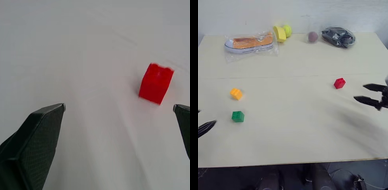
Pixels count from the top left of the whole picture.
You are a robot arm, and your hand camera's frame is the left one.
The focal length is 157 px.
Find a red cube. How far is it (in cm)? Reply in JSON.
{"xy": [156, 83], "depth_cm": 18.7}
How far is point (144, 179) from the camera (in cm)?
14.9
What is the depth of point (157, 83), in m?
0.187
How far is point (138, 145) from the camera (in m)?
0.170
